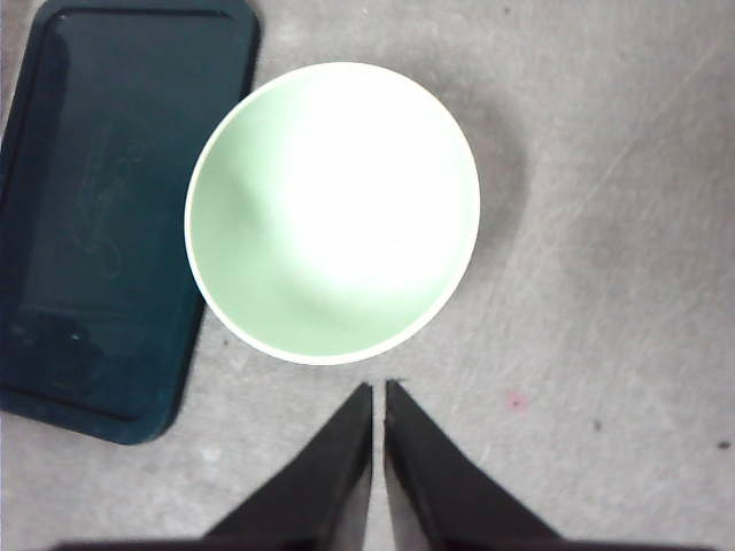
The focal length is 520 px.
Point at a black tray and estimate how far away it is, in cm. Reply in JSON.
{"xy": [109, 207], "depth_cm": 31.2}
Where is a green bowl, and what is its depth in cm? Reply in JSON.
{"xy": [332, 209], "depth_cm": 28.9}
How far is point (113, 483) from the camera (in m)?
0.291
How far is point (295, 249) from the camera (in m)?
0.291
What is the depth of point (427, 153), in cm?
25.8
